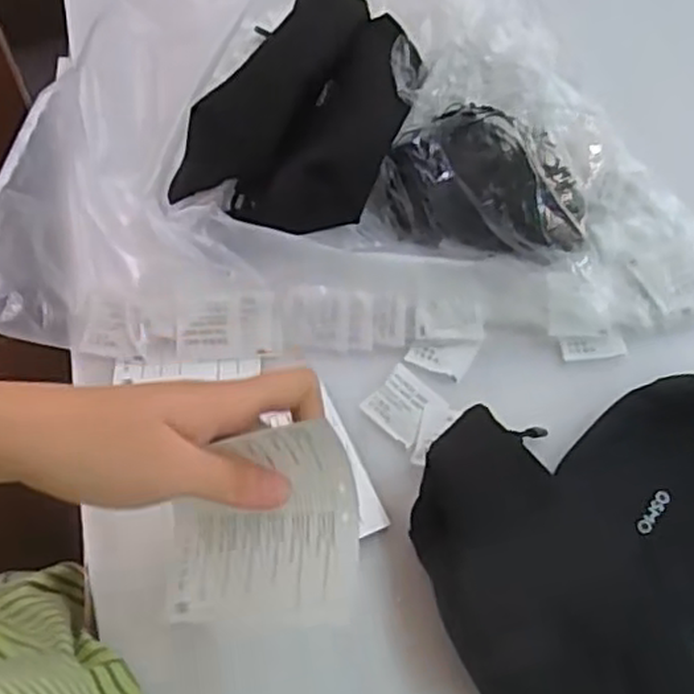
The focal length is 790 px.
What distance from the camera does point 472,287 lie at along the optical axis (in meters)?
0.476

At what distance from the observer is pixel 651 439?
431 millimetres

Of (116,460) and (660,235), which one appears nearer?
(116,460)

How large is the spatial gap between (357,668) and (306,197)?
272 mm

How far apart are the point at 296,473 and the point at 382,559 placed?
121mm

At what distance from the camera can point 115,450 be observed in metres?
0.294

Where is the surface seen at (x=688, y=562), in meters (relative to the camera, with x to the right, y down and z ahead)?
(0.178, 0.112, 0.406)

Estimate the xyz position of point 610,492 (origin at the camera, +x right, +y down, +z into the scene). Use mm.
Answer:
(142, 78, 422)

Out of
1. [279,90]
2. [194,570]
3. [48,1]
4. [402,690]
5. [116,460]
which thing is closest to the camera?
[116,460]

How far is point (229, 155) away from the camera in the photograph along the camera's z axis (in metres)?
0.487

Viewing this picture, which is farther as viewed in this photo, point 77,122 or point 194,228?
point 77,122

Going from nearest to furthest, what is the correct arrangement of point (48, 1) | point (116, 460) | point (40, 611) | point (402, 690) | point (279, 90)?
point (116, 460) < point (402, 690) < point (40, 611) < point (279, 90) < point (48, 1)

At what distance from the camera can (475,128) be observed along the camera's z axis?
469 millimetres

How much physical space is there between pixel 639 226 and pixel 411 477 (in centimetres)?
22.1

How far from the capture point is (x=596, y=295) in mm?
477

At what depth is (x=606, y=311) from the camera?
1.569ft

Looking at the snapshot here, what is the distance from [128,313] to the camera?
48.4cm

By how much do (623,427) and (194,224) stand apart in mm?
268

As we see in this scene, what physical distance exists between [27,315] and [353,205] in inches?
8.16

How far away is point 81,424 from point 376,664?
0.199m

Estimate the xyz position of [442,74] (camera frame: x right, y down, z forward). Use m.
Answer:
(0.063, -0.178, 0.516)

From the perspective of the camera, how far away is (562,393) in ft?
1.541
